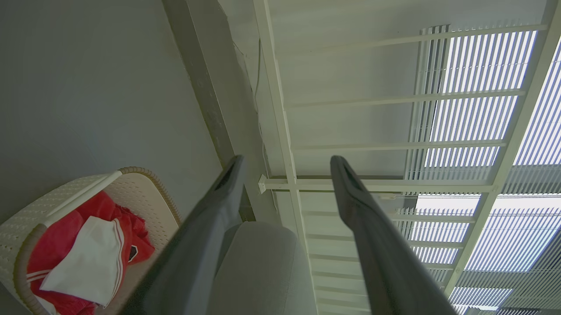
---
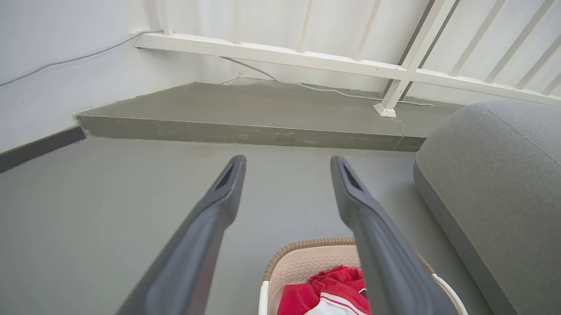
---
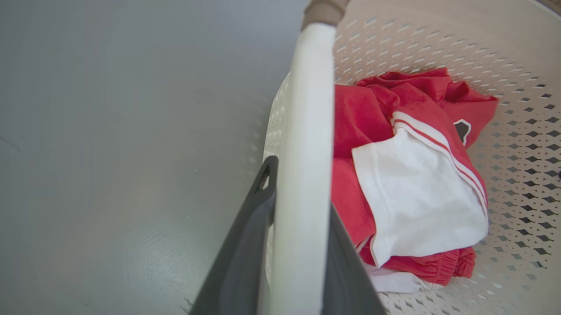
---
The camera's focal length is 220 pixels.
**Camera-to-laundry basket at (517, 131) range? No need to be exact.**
180 mm

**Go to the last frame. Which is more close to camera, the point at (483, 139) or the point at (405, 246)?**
the point at (405, 246)

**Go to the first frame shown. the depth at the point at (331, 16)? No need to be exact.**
754 mm

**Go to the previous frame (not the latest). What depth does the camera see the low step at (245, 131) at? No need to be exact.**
648 mm

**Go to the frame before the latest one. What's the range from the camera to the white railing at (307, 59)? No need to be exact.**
644 mm

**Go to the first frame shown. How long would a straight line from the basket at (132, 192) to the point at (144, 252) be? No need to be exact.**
149 mm

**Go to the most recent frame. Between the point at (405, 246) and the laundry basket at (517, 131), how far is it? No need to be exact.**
151 mm

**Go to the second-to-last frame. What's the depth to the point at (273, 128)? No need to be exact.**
651 mm

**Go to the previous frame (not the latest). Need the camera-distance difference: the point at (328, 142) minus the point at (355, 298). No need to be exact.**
356 mm

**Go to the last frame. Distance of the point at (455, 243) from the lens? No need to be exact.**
157 mm

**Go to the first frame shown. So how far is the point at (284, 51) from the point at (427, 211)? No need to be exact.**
978 mm

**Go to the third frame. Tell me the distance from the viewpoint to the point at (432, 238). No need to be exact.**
157 mm

